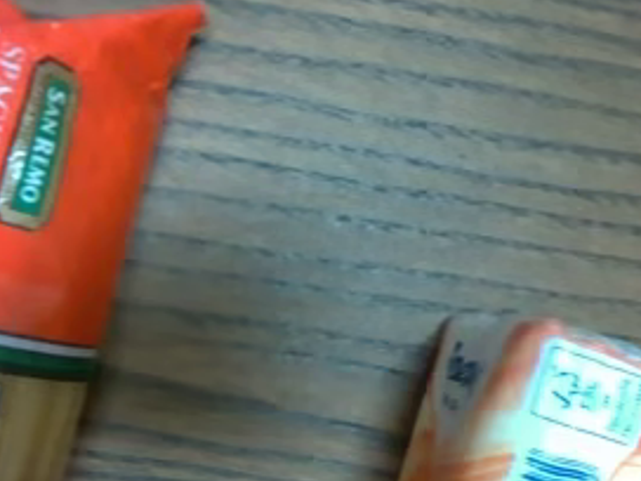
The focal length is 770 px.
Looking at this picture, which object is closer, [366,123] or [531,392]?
[531,392]

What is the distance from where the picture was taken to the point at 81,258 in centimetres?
12.7

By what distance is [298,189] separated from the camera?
156 mm

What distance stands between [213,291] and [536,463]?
2.89 inches

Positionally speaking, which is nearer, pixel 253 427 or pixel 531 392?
pixel 531 392

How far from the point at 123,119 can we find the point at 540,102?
0.087 metres

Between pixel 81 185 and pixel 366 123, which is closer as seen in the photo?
pixel 81 185

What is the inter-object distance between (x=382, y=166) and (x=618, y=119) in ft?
0.183

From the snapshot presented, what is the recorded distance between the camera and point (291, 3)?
16.0 centimetres

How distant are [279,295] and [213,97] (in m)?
0.041

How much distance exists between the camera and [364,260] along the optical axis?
15.6cm

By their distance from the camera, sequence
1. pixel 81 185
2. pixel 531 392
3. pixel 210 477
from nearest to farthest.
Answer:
pixel 531 392
pixel 81 185
pixel 210 477

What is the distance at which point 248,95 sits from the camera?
0.516 ft

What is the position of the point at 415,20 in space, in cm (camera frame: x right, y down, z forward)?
(2.1, -4.6, 16.4)

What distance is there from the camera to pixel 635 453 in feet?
0.345

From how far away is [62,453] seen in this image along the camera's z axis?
132 mm

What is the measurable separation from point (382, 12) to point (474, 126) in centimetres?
3.0

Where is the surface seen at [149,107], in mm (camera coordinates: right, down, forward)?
(-29, -23, 138)

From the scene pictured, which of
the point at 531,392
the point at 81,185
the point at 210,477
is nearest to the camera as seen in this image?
the point at 531,392

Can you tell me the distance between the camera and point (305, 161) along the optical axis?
0.157m

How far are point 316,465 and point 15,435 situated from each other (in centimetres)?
5.6

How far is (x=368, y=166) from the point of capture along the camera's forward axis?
0.521ft

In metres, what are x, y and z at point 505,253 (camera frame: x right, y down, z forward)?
(0.040, 0.003, 0.160)
